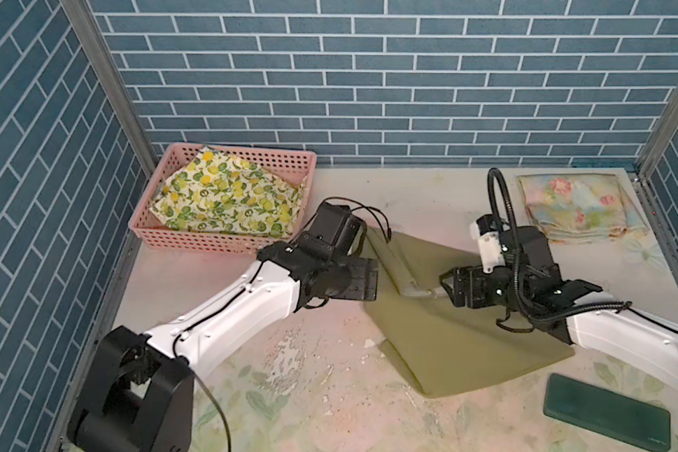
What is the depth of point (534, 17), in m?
0.990
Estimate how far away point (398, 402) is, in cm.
88.1
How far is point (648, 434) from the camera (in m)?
0.831
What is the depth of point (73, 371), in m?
0.958
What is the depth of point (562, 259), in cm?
108.3
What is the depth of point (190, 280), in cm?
104.9
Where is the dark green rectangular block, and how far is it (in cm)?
(588, 406), 87.4 cm
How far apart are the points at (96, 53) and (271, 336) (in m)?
0.645
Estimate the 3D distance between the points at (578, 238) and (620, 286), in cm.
12.6
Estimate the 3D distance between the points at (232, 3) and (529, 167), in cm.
75.4
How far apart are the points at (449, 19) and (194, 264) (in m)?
0.705
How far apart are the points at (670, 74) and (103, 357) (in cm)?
113.8
